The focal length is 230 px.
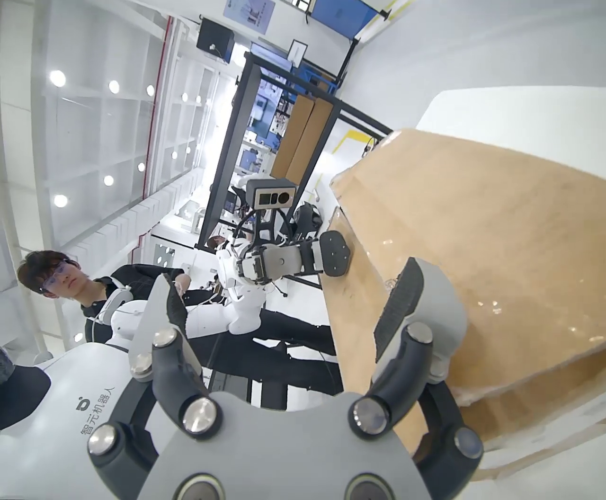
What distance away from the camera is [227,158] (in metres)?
0.893

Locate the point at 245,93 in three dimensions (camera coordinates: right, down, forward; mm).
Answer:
(-178, -555, 757)

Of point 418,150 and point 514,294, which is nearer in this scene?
point 514,294

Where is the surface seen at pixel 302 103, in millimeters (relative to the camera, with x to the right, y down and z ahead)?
(18, -533, 785)

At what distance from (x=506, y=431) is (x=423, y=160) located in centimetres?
21.1

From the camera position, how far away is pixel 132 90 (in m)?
3.913

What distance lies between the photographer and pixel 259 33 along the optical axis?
118.82 inches

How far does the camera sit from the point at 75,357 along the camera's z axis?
1.335 ft

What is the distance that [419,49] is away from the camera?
1787mm

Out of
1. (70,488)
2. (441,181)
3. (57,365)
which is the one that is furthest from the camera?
(57,365)

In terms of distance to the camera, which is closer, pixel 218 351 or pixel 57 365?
pixel 57 365

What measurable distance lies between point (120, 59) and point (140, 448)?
553.4 centimetres

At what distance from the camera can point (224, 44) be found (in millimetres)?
3091

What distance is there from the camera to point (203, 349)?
2.847 ft

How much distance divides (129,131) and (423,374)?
230.92 inches

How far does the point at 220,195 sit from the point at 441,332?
104.2 cm

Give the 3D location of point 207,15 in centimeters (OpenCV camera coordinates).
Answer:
(-124.9, -336.3, 288.8)

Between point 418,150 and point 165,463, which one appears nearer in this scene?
point 165,463

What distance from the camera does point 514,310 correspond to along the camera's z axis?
110mm

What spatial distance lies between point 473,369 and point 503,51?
171.5 cm

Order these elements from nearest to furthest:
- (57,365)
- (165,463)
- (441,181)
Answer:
(165,463)
(441,181)
(57,365)

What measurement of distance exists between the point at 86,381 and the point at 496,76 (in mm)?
1862

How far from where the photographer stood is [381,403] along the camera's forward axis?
0.202ft
